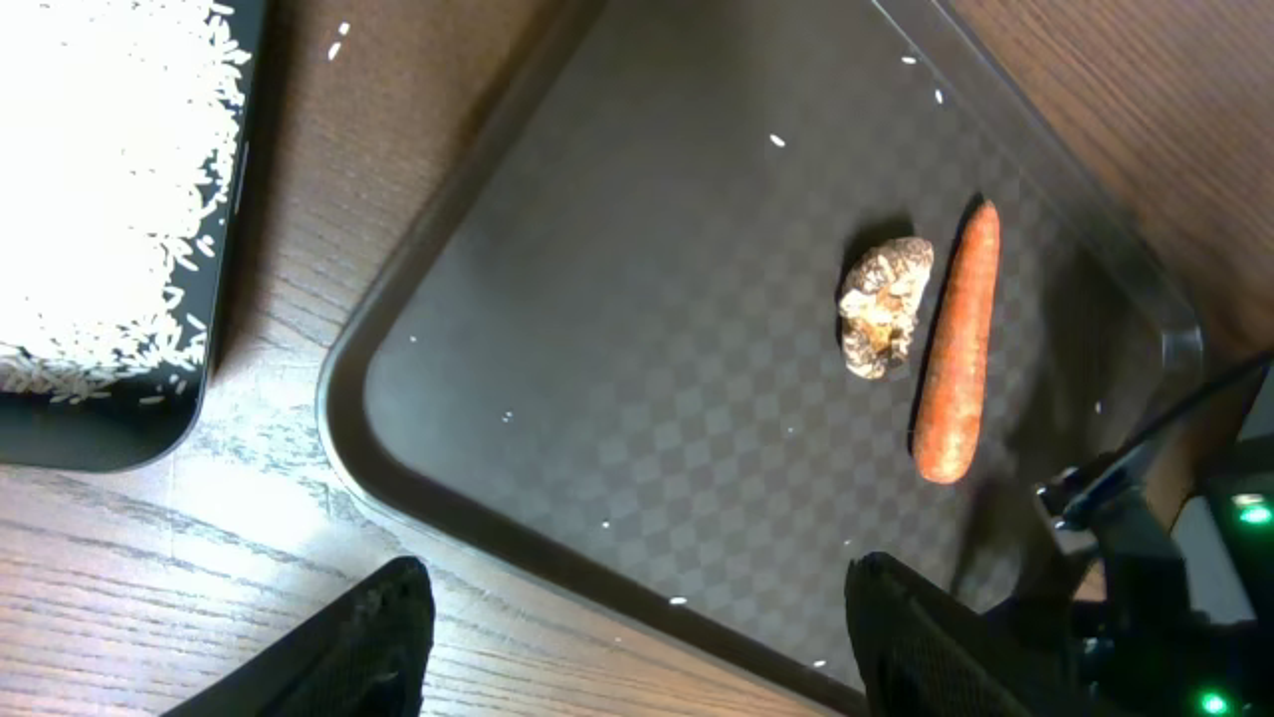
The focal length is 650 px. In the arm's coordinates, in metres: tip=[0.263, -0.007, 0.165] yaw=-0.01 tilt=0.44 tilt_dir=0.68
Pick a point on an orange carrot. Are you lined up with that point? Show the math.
Orange carrot: pixel (948, 419)
Going straight down, the gripper lands at: (490, 368)
Error right in the image ≈ 0.222 m
Error up in the image ≈ -0.037 m
Image right, in the arm's axes = (cos(yaw), sin(yaw)) = (cos(-0.01), sin(-0.01)) = (1.000, -0.010)
Image up, in the arm's axes = (-sin(yaw), cos(yaw)) = (0.010, 1.000)
Move = error right × image right + error up × image up = 0.222 × (1.000, -0.010) + (-0.037) × (0.010, 1.000) = (0.222, -0.039) m
New position = tip + move = (0.263, -0.007) + (0.222, -0.039) = (0.485, -0.046) m
Distance to move = √(0.222² + (-0.039)²) = 0.225 m
Lined up (within 0.02 m)? 0.225 ≥ 0.02, so no
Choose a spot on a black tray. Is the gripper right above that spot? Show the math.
Black tray: pixel (594, 405)
Going straight down, the gripper lands at: (490, 368)
Error right in the image ≈ 0.042 m
Error up in the image ≈ -0.019 m
Image right, in the arm's axes = (cos(yaw), sin(yaw)) = (cos(-0.01), sin(-0.01)) = (1.000, -0.010)
Image up, in the arm's axes = (-sin(yaw), cos(yaw)) = (0.010, 1.000)
Move = error right × image right + error up × image up = 0.042 × (1.000, -0.010) + (-0.019) × (0.010, 1.000) = (0.042, -0.019) m
New position = tip + move = (0.263, -0.007) + (0.042, -0.019) = (0.305, -0.026) m
Distance to move = √(0.042² + (-0.019)²) = 0.046 m
Lined up (within 0.02 m)? 0.046 ≥ 0.02, so no
